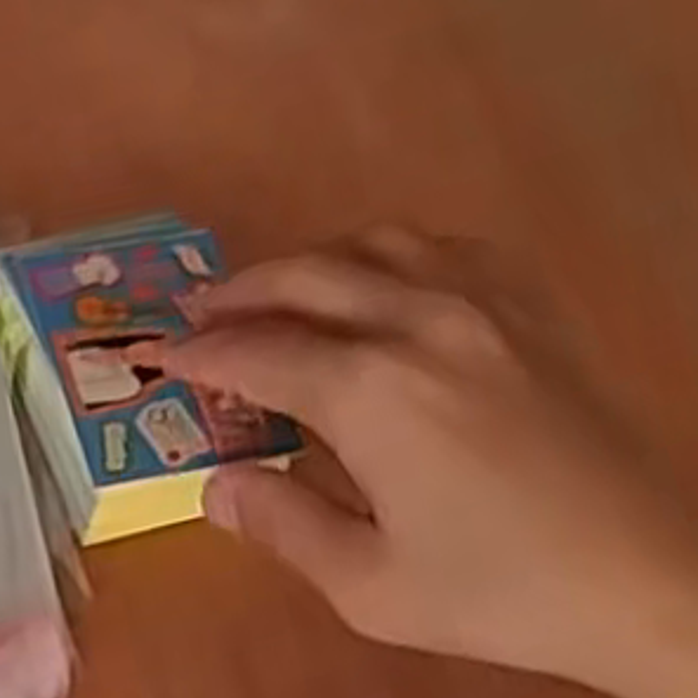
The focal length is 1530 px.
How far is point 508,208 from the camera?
591mm

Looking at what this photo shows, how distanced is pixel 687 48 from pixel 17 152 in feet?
0.993

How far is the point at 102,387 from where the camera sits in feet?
1.422

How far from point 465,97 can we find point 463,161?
4.5cm

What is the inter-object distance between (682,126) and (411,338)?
0.324 meters

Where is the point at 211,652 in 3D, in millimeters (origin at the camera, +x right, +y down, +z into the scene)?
(-38, 83, 415)

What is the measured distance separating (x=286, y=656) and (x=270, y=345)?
92mm

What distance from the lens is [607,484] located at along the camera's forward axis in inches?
13.82

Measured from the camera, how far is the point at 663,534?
35.1cm

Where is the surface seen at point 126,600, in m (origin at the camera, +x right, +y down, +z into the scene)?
(-0.062, 0.070, 0.424)

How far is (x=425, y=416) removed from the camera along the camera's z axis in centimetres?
34.7

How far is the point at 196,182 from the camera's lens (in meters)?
0.588

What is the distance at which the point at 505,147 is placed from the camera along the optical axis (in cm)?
62.1

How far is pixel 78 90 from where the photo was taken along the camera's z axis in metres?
0.618

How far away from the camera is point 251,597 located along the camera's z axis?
1.408 ft

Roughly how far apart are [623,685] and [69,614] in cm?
15.7

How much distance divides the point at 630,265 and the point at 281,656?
0.223 metres

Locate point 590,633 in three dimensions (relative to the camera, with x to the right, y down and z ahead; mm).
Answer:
(54, 63, 344)
